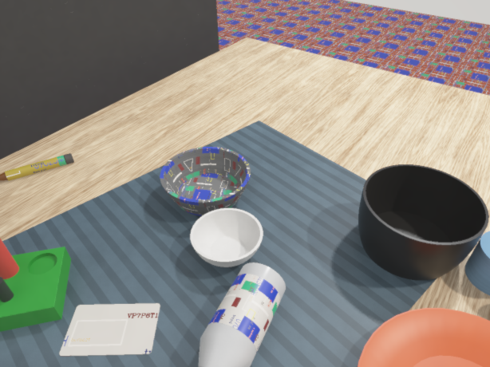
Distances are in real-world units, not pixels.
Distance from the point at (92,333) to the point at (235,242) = 7.0 inches
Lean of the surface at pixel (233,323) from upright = 87 degrees
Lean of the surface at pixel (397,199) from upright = 13 degrees
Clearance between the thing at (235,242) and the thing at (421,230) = 4.4 inches
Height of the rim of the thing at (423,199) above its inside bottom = 2.7 inches
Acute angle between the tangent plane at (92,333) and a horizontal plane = 0 degrees
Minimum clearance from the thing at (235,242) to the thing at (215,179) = 0.4 inches
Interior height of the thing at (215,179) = 1.4 inches
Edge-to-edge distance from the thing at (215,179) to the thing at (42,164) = 6.5 inches
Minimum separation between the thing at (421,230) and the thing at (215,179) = 5.6 inches
